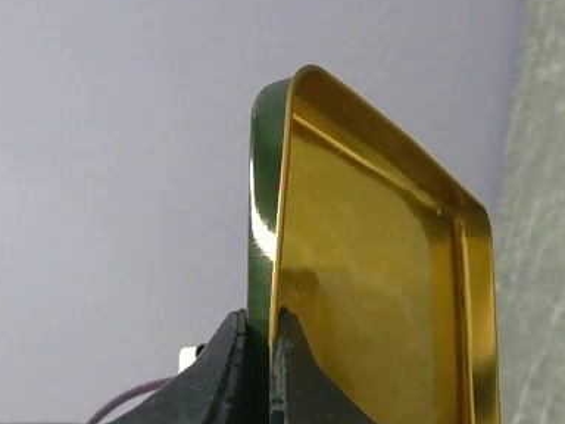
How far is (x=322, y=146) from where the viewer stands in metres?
0.179

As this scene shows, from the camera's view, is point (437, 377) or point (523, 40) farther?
point (523, 40)

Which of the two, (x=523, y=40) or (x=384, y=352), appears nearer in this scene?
(x=384, y=352)

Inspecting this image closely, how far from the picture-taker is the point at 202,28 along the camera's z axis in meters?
0.704

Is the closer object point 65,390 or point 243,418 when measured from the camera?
point 243,418

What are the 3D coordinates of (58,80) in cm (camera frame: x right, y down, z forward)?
(-27.1, -15.8, 71.1)

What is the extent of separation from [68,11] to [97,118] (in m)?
0.132

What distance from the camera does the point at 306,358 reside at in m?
0.109

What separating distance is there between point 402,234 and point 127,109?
1.830ft

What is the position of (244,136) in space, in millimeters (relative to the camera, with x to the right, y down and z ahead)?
(-45, -89, 700)

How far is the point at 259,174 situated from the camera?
0.136 m

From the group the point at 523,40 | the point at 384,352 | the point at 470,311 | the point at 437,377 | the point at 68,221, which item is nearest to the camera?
the point at 384,352

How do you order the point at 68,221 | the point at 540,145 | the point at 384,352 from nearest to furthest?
the point at 384,352 < the point at 540,145 < the point at 68,221

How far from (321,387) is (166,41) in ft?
2.198

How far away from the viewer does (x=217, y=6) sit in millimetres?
704

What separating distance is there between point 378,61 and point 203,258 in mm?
313

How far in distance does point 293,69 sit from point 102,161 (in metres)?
0.255

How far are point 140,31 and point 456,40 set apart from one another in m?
0.374

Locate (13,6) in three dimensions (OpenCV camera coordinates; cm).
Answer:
(-32.4, -24.7, 71.4)

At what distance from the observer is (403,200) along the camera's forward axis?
22.2 cm

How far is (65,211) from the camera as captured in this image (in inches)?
27.91

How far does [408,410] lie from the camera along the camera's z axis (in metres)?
0.200

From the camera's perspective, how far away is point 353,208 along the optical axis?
0.629 ft
